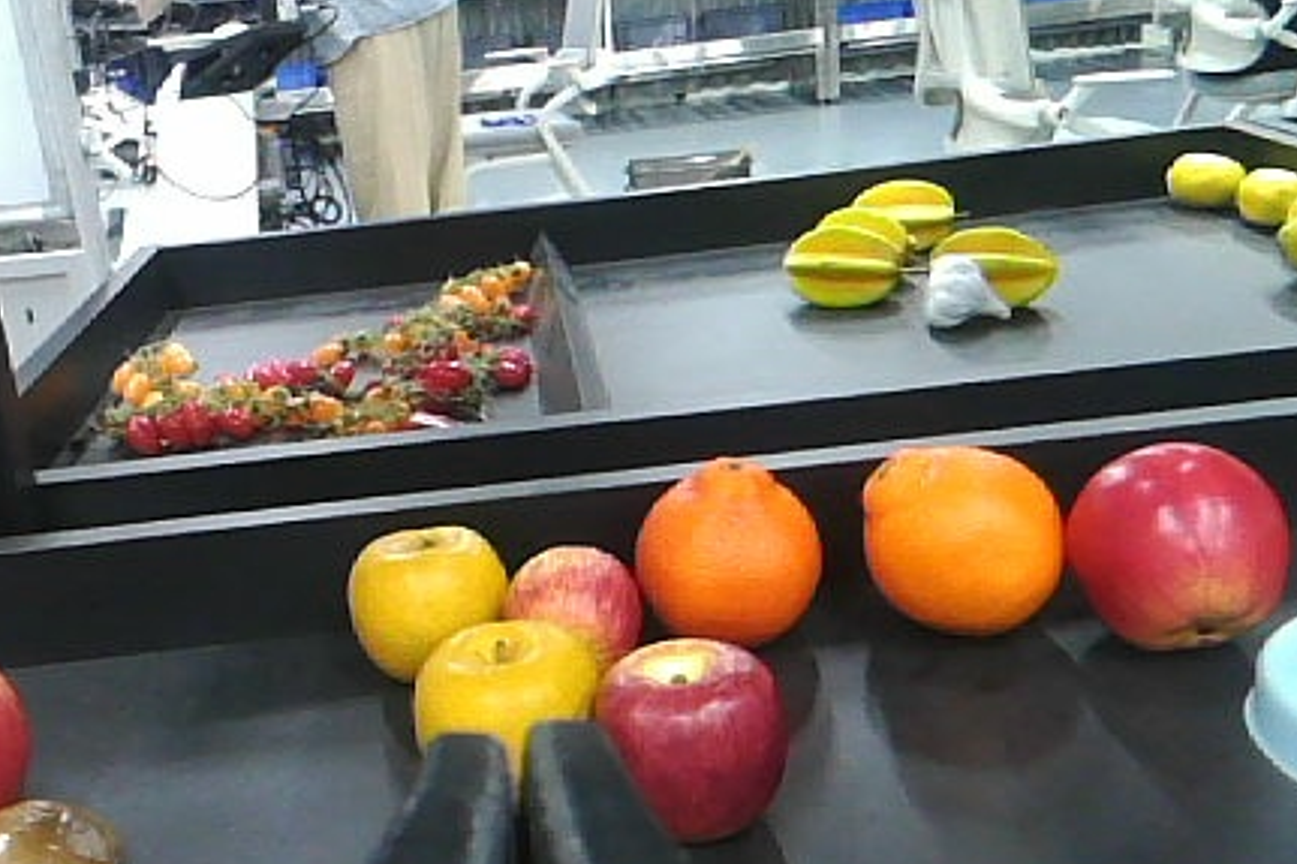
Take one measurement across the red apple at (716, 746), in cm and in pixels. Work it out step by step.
Physical size ≈ 8.2 cm
Edge pixels: (653, 642), (759, 817)
Size in the image = √((759 - 653)² + (817 - 642)²) = 205 px
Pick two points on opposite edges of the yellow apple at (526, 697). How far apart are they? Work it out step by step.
Physical size ≈ 7.6 cm
Edge pixels: (421, 668), (589, 715)
Size in the image = √((589 - 421)² + (715 - 668)²) = 174 px
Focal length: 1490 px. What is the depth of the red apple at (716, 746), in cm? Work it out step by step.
Depth = focal length × physical size / size in the image = 1490 × 8.2 / 205 = 59.6 cm
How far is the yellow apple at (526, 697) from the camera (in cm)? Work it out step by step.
Depth = focal length × physical size / size in the image = 1490 × 7.6 / 174 = 65.1 cm
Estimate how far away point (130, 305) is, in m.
1.429
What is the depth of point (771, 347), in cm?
124.7
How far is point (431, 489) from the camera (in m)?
0.919
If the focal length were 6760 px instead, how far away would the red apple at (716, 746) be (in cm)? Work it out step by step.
Depth = focal length × physical size / size in the image = 6760 × 8.2 / 205 = 270.4 cm
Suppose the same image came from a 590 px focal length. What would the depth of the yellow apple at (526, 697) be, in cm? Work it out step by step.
Depth = focal length × physical size / size in the image = 590 × 7.6 / 174 = 25.8 cm
